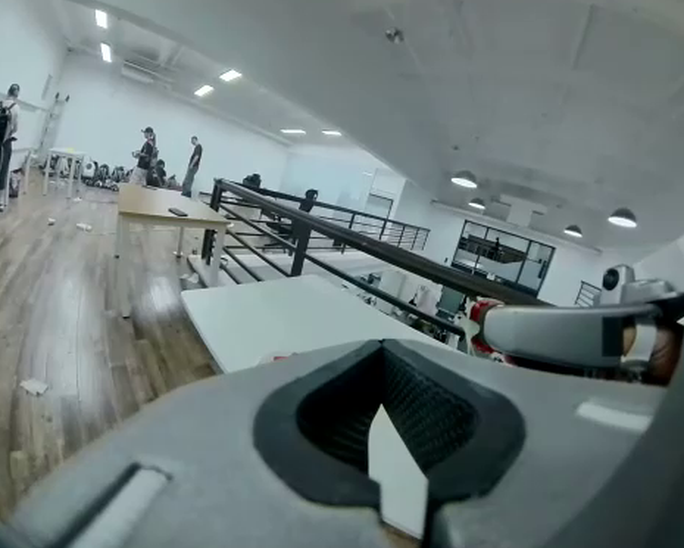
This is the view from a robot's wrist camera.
farther of the point at (316, 180) and the point at (456, 127) ... the point at (316, 180)
the point at (449, 71) depth (from camera) ... 2.29 meters
closer to camera (the point at (477, 142) vs the point at (327, 92)) ... the point at (327, 92)
nearer of the point at (564, 192) and the point at (422, 100) ... the point at (422, 100)
